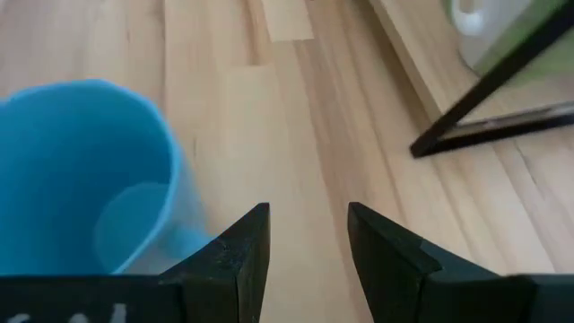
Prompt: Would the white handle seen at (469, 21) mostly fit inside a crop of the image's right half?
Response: yes

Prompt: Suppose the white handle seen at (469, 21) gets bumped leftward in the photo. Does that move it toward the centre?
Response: yes

